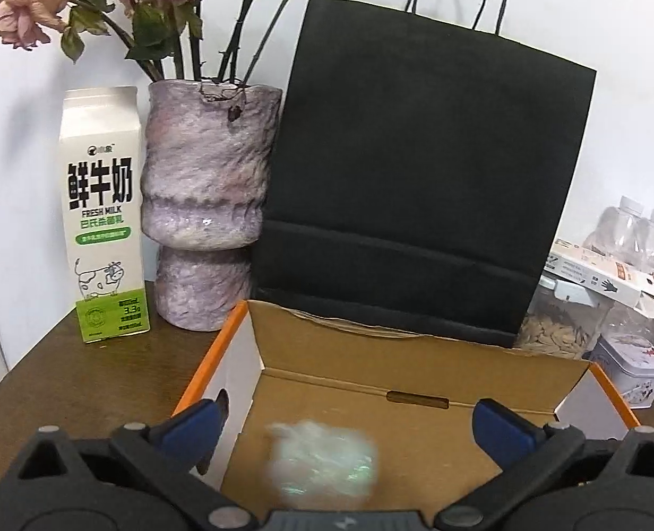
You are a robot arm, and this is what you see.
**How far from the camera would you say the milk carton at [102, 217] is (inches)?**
About 11.7 inches.

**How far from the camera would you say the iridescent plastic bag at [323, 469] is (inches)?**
About 9.9 inches.

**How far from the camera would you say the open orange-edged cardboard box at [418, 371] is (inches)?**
About 12.7 inches.

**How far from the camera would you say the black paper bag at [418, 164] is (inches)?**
About 12.1 inches.

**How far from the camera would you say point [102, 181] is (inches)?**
About 11.3 inches.

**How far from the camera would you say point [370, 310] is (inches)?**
About 13.9 inches.

